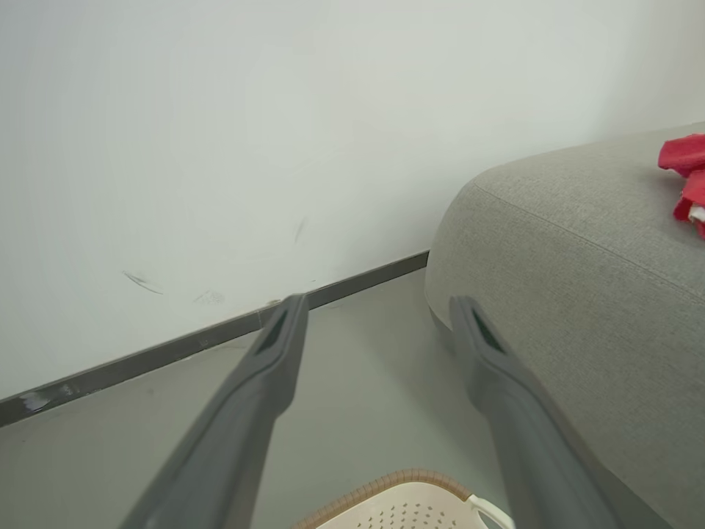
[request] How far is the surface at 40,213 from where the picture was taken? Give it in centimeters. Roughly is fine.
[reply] 48 centimeters.
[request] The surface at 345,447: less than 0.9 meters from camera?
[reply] Yes.
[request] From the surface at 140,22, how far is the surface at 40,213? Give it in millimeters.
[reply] 271 millimeters.
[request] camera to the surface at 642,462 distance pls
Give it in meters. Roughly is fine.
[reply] 0.33 meters.
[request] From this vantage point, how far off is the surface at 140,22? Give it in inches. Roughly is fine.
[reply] 17 inches.
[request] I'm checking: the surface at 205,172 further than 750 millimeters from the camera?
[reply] No.
